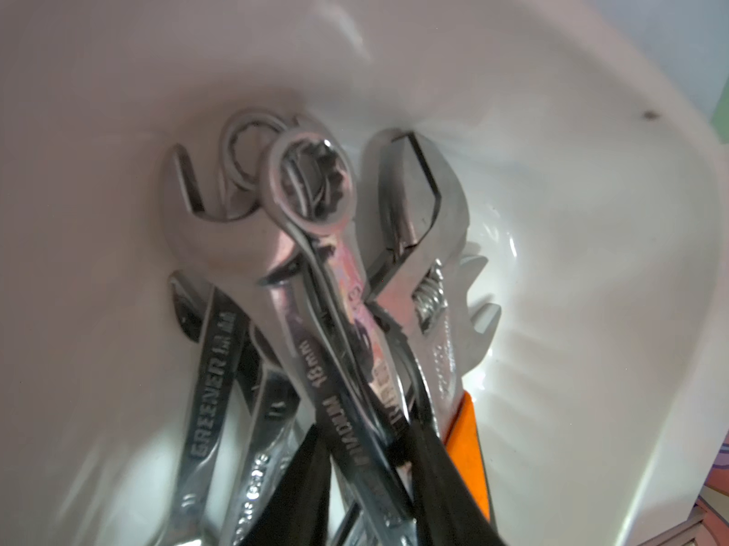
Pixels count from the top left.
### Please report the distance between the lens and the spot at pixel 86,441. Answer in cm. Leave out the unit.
9.1

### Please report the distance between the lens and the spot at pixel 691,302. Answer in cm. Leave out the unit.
9.4

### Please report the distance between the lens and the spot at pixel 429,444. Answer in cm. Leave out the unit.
8.2

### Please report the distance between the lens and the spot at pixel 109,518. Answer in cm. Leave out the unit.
9.9

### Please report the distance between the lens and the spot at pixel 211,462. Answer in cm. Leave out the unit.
10.3

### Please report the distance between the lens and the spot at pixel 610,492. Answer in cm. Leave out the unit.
10.9

